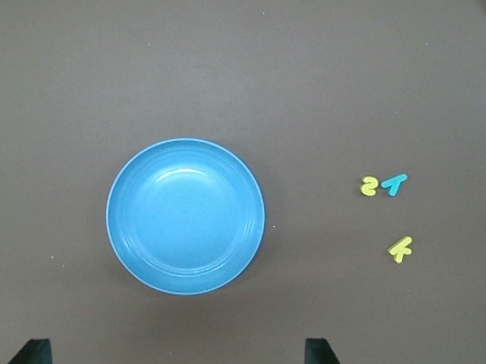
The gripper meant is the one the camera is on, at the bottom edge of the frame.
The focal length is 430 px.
Q: How much more must the gripper move forward for its fingers to be level with the blue plate near <185, 220>, in cm?
A: 38.8cm.
Q: For this frame, decide whether the end effector is aligned with the blue plate near <185, 220> to within 4cm.
A: Yes.
